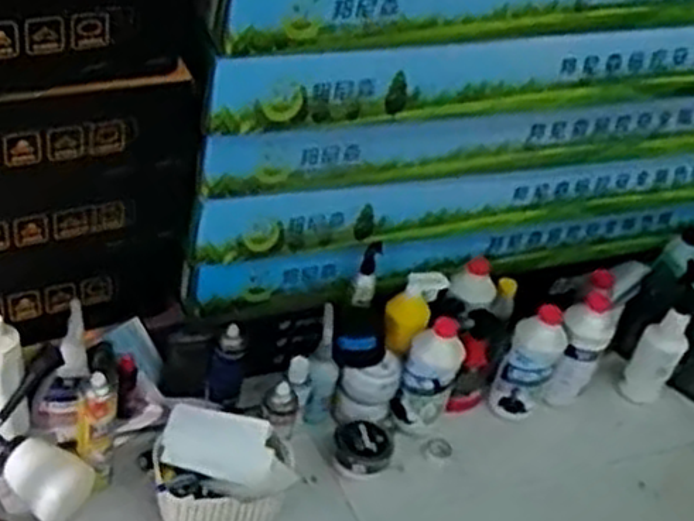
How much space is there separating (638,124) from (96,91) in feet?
3.369

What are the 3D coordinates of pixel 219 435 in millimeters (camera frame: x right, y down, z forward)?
(-213, 294, 1667)

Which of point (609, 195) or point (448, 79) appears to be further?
point (609, 195)

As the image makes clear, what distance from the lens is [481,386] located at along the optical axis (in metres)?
1.982

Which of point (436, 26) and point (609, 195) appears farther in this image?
point (609, 195)

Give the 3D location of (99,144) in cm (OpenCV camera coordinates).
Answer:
(-38.1, -18.0, 152.5)

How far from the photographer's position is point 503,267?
206.8cm

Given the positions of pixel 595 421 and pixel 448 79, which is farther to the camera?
pixel 595 421

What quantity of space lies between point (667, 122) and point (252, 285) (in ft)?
2.735

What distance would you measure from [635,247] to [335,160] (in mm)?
780

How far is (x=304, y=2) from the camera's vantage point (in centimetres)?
154.4

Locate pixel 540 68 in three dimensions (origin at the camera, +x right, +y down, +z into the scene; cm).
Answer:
(32.1, -32.4, 179.5)

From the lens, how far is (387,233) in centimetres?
188.7

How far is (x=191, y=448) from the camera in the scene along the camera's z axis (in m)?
1.658

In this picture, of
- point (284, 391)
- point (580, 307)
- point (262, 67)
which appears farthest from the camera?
point (580, 307)

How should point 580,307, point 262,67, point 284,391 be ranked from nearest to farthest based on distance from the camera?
point 262,67
point 284,391
point 580,307

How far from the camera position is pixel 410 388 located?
1.897m

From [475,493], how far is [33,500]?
80.1 centimetres

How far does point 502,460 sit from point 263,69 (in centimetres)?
86.9

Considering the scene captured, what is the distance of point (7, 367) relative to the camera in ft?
5.372

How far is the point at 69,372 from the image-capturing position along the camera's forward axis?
5.628 ft

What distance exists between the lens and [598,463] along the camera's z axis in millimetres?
1999

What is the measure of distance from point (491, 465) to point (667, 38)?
0.817m
